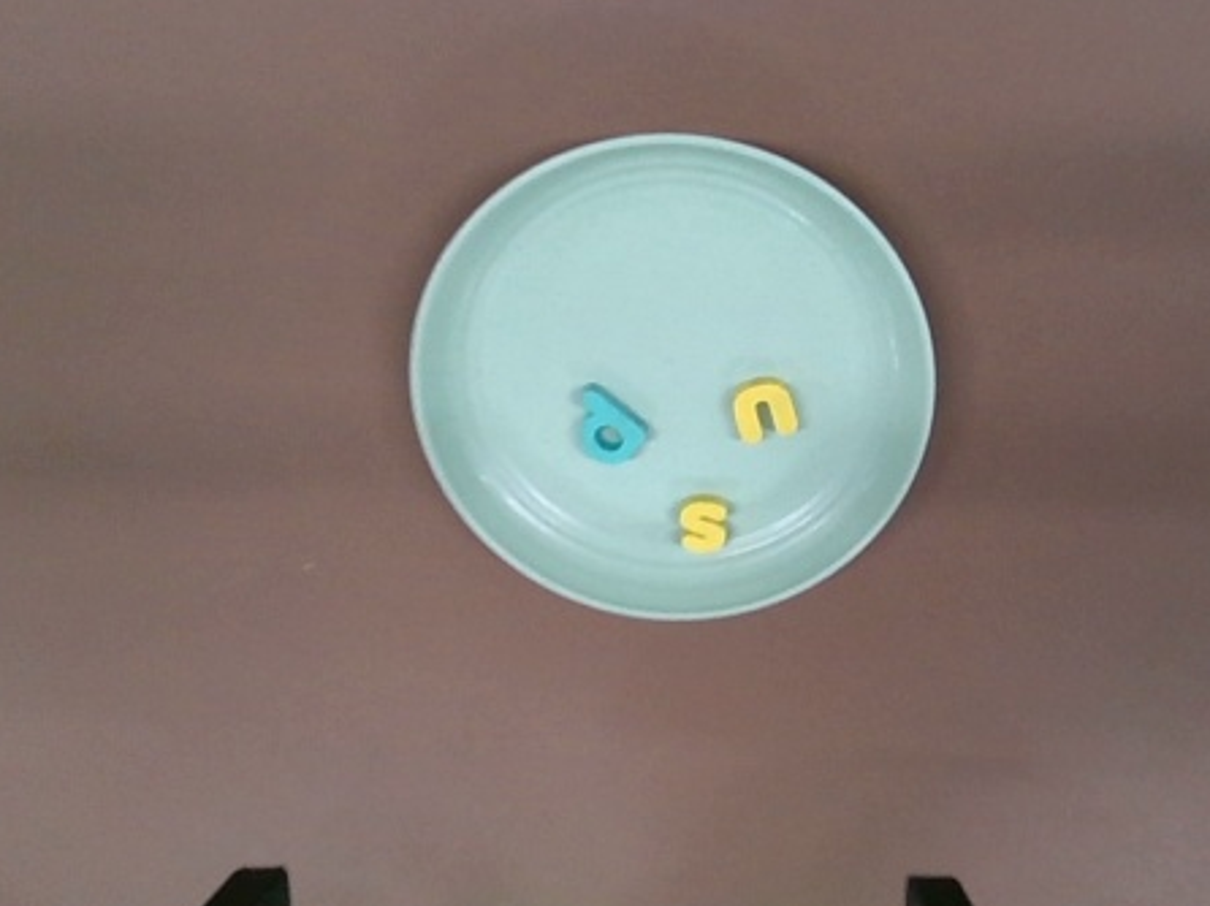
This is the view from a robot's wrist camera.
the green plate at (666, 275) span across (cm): 19.9
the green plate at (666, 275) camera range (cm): 39.7
